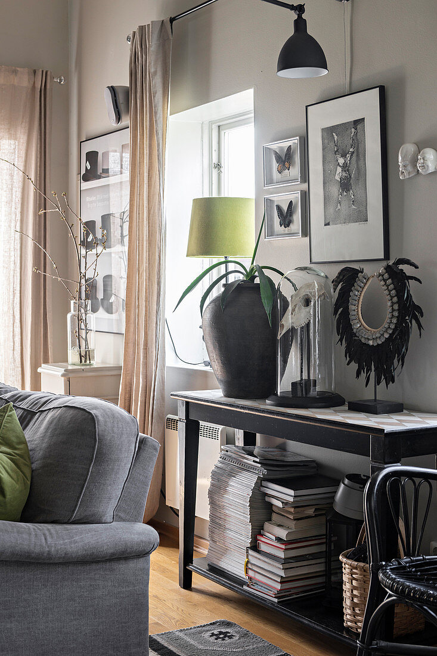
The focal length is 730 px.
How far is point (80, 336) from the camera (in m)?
4.102
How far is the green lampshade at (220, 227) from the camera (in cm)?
301.6
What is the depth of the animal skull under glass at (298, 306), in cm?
256.6
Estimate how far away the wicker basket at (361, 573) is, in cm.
221.7
